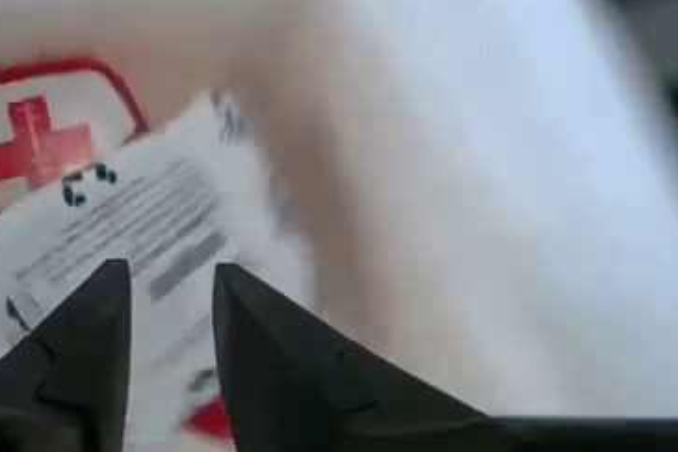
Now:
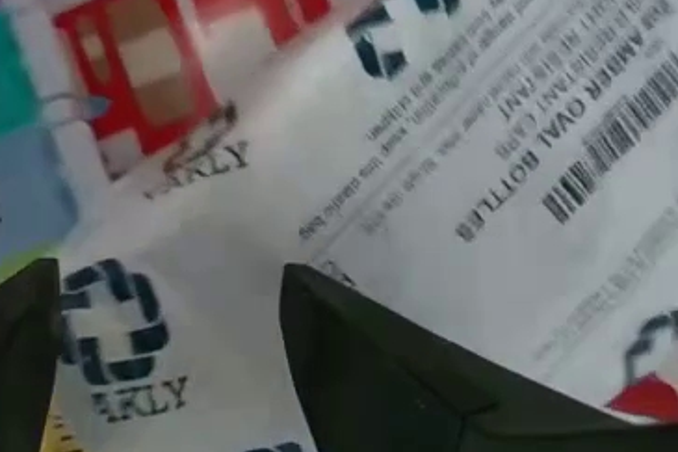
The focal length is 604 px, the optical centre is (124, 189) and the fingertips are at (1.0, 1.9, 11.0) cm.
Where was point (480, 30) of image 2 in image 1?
[125, 195]
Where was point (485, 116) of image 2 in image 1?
[122, 236]
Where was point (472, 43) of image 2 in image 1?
[120, 200]
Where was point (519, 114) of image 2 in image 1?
[139, 239]
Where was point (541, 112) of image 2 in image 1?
[148, 248]
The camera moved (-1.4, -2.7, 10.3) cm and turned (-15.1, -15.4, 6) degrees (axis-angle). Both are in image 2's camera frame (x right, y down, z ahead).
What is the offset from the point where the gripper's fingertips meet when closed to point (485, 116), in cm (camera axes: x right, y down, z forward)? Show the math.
Match in image 1: (122, 236)
Lens distortion: small
Without the rotation = (122, 236) rotated by (15.1, 15.4, -6) degrees = (287, 64)
Shift in x = 287 - 485 = -198 px
Pixels from centre = 287 - 124 = 163 px
Depth = (focal length * move right - pixels from centre * move ahead) / shift = (604 * (-1.4) - 163 * 10.3) / (-198) = (-845.6 - 1678.9) / (-198) = -2524.5 / (-198) = 12.8 cm
Right of the camera = (x - centre x) * depth / focal length = (485 - 124) * 12.8 / 604 = 7.7 cm
Down from the camera = (y - centre y) * depth / focal length = (116 - 189) * 12.8 / 604 = -1.5 cm
From the fingertips = (right, down, depth) - fingertips = (7.7, -1.5, 12.8) - (1.0, 1.9, 11.0) = (6.7, -3.4, 1.8) cm
Would the fingertips close on that exact spot? no
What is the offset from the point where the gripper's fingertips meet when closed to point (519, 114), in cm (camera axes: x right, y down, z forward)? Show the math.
Match in image 1: (139, 239)
Lens distortion: small
Without the rotation = (139, 239) rotated by (15.1, 15.4, -6) degrees = (306, 65)
Shift in x = 306 - 519 = -213 px
Pixels from centre = 306 - 124 = 182 px
Depth = (focal length * move right - pixels from centre * move ahead) / shift = (604 * (-1.4) - 182 * 10.3) / (-213) = (-845.6 - 1874.6) / (-213) = -2720.2 / (-213) = 12.8 cm
Right of the camera = (x - centre x) * depth / focal length = (519 - 124) * 12.8 / 604 = 8.4 cm
Down from the camera = (y - centre y) * depth / focal length = (114 - 189) * 12.8 / 604 = -1.6 cm
From the fingertips = (right, down, depth) - fingertips = (8.4, -1.6, 12.8) - (1.0, 1.9, 11.0) = (7.4, -3.5, 1.8) cm
Would the fingertips close on that exact spot? no
